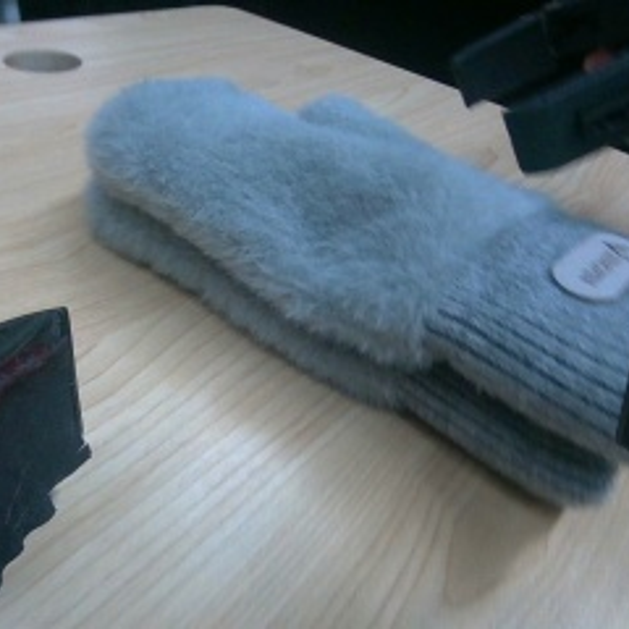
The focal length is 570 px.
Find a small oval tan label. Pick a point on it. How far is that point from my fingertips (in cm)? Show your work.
Where the fingertips would meet: at (344, 352), depth: about 11.4 cm
Small oval tan label: at (606, 263), depth: about 14.6 cm
Ahead = object depth - fingertip depth = 14.6 - 11.4 = 3.2 cm
Right of the fingertips: about 7.1 cm
Down from the fingertips: about -2.1 cm
Distance = sqrt(ahead^2 + right^2 + down^2) = sqrt(3.2^2 + 7.1^2 + (-2.1)^2) = 8.1 cm
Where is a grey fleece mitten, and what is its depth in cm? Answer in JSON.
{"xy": [404, 255], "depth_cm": 15.8}
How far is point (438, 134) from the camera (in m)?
0.379
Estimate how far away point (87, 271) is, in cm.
21.9
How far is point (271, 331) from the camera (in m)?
0.193
